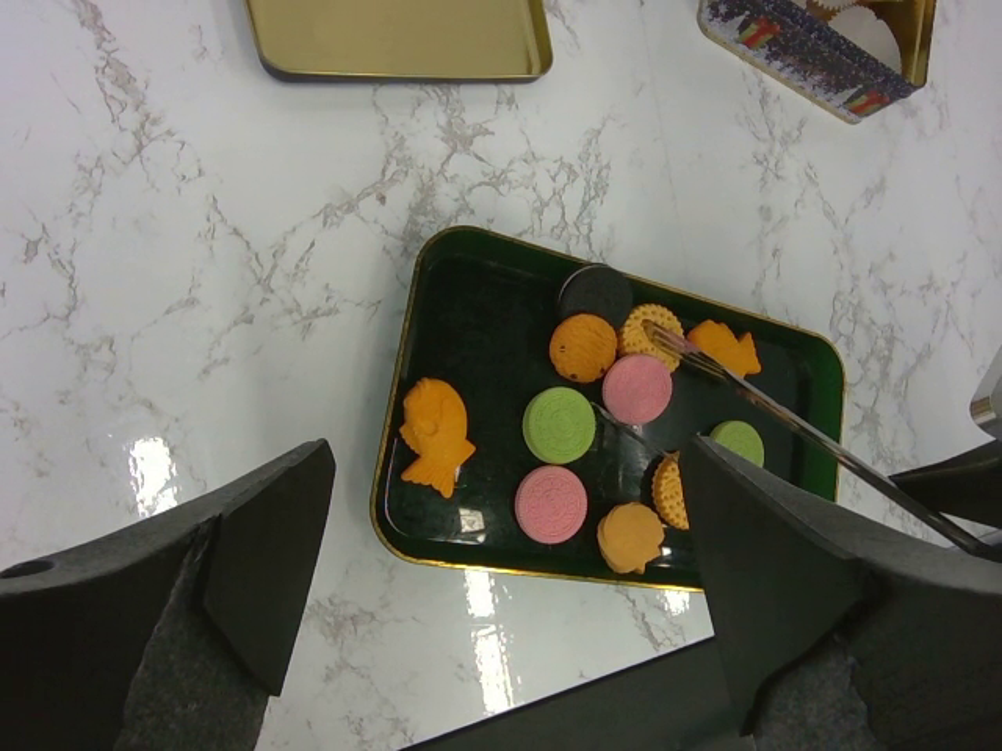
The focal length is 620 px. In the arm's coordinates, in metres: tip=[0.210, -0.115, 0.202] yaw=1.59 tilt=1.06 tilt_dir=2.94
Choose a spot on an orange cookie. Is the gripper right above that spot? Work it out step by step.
Orange cookie: at (583, 344)
Where the gripper would land: (383, 460)
Error right in the image ~ 0.114 m
Error up in the image ~ 0.067 m
Image right, in the arm's axes = (cos(yaw), sin(yaw)) = (cos(1.59), sin(1.59)) = (-0.019, 1.000)
Image up, in the arm's axes = (-sin(yaw), cos(yaw)) = (-1.000, -0.019)
Move = error right * image right + error up * image up = 0.114 * (-0.019, 1.000) + 0.067 * (-1.000, -0.019) = (-0.069, 0.113) m
New position = tip + move = (0.210, -0.115) + (-0.069, 0.113) = (0.141, -0.002) m
Length of the move = sqrt((-0.069)**2 + 0.113**2) = 0.132 m
Lined up (within 0.02 m)? 0.132 >= 0.02, so no
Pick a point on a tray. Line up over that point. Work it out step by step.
Tray: at (429, 39)
Where the gripper would land: (383, 460)
Error right in the image ~ 0.022 m
Error up in the image ~ 0.247 m
Image right, in the arm's axes = (cos(yaw), sin(yaw)) = (cos(1.59), sin(1.59)) = (-0.019, 1.000)
Image up, in the arm's axes = (-sin(yaw), cos(yaw)) = (-1.000, -0.019)
Move = error right * image right + error up * image up = 0.022 * (-0.019, 1.000) + 0.247 * (-1.000, -0.019) = (-0.247, 0.017) m
New position = tip + move = (0.210, -0.115) + (-0.247, 0.017) = (-0.037, -0.098) m
Length of the move = sqrt((-0.247)**2 + 0.017**2) = 0.248 m
Already lined up (within 0.02 m)? 0.248 >= 0.02, so no
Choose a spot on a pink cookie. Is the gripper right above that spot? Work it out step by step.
Pink cookie: at (551, 499)
Where the gripper would land: (383, 460)
Error right in the image ~ 0.100 m
Error up in the image ~ -0.022 m
Image right, in the arm's axes = (cos(yaw), sin(yaw)) = (cos(1.59), sin(1.59)) = (-0.019, 1.000)
Image up, in the arm's axes = (-sin(yaw), cos(yaw)) = (-1.000, -0.019)
Move = error right * image right + error up * image up = 0.100 * (-0.019, 1.000) + (-0.022) * (-1.000, -0.019) = (0.020, 0.100) m
New position = tip + move = (0.210, -0.115) + (0.020, 0.100) = (0.230, -0.015) m
Length of the move = sqrt(0.020**2 + 0.100**2) = 0.102 m
Lined up (within 0.02 m)? 0.102 >= 0.02, so no
